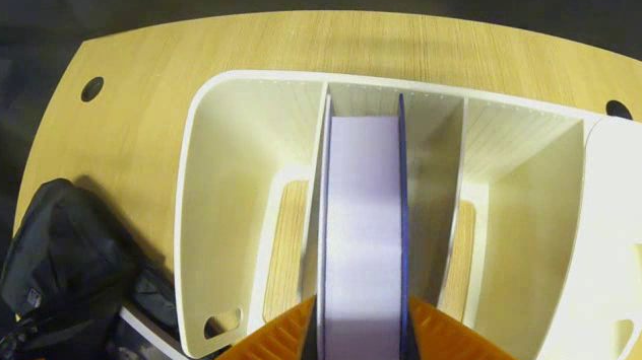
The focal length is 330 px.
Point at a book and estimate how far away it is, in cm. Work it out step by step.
Location: (360, 246)
Edges: (318, 272), (409, 271)
Size in pixels = √((409 - 318)² + (272 - 271)²) = 91 px
Real size ≈ 4.0 cm
Distance = focal length · real size / size in pixels = 330 · 4.0 / 91 = 14.5 cm
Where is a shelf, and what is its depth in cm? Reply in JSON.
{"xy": [229, 135], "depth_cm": 22.8}
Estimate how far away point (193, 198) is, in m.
0.20
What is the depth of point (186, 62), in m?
0.41
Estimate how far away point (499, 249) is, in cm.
27.5
